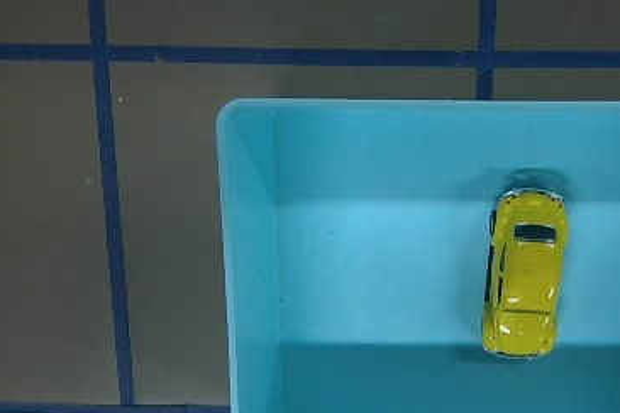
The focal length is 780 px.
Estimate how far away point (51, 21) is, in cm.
48.7
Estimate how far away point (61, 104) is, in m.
0.50
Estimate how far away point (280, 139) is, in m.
0.50
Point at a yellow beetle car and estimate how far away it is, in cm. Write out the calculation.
Location: (527, 224)
Opposite edges: (519, 358), (532, 189)
Apparent size = √((532 − 519)² + (358 − 189)²) = 169 px
True size ≈ 11.0 cm
Depth = focal length × true size ÷ apparent size = 780 × 11.0 ÷ 169 = 50.8 cm
